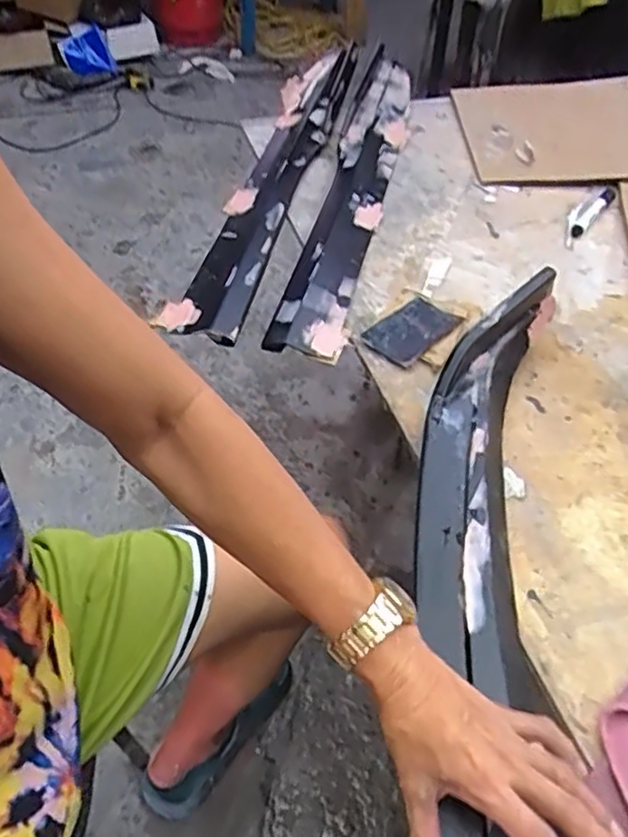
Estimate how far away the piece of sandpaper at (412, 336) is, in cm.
78.8
